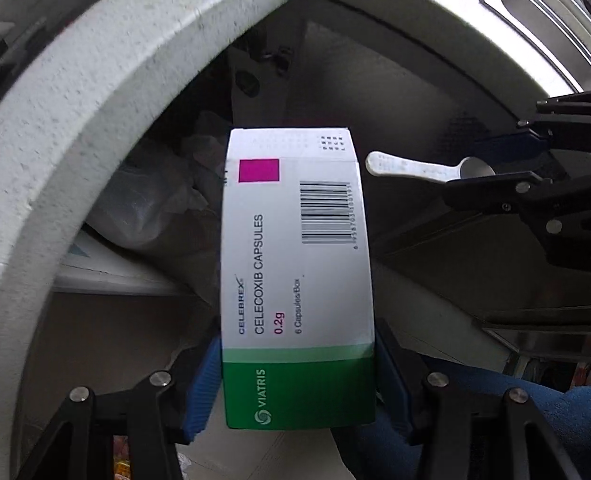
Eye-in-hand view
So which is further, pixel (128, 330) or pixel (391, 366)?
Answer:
Pixel (128, 330).
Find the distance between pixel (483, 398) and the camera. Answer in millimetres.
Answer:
66 mm.
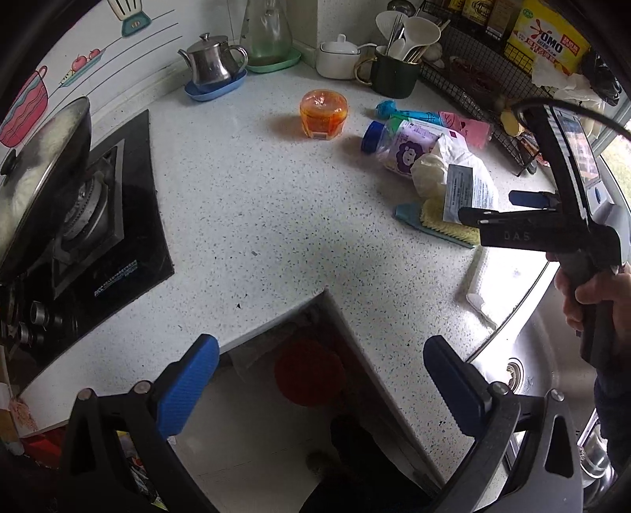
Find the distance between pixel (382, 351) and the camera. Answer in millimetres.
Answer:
211 mm.
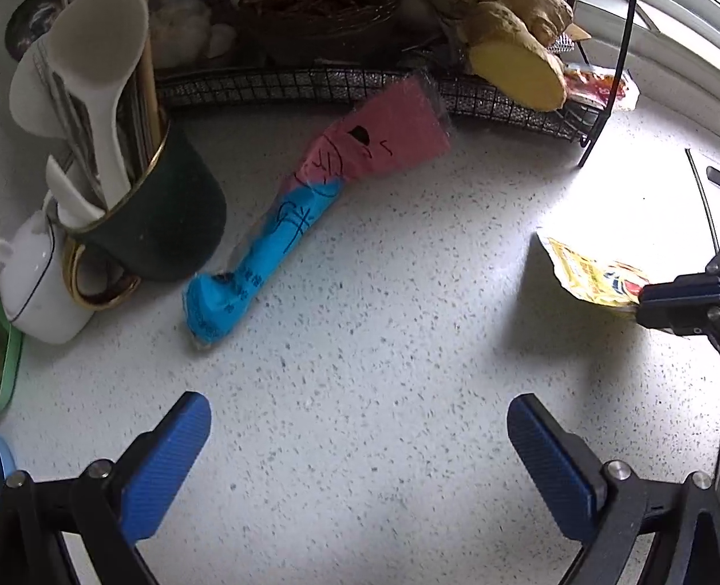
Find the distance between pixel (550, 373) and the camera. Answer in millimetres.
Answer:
169 mm.
